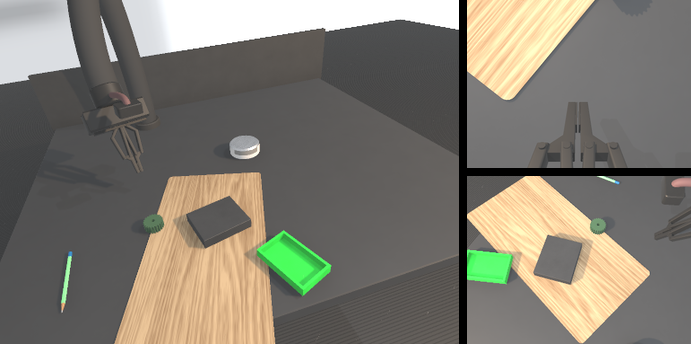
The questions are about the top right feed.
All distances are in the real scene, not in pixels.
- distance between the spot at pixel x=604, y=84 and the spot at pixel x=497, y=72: 4.6 inches.
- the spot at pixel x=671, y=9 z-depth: 8.5 inches.
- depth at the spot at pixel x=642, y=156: 8.8 inches.
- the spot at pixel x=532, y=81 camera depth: 8.4 inches.
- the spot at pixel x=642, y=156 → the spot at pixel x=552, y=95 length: 5.0 inches.
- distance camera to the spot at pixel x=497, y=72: 8.2 inches.
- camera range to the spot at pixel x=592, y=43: 8.4 inches.
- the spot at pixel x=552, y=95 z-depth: 8.4 inches.
